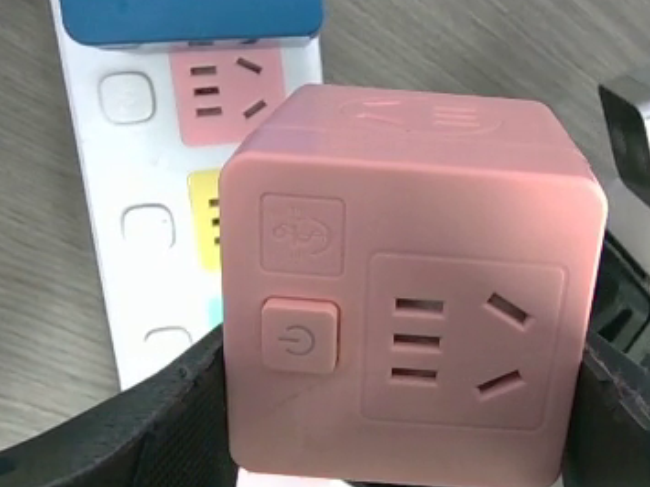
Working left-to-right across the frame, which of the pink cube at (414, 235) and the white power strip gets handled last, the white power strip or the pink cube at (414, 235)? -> the pink cube
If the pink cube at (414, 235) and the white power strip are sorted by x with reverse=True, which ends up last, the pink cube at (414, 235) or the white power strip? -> the white power strip
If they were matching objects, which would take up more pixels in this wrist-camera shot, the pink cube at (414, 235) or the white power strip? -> the pink cube
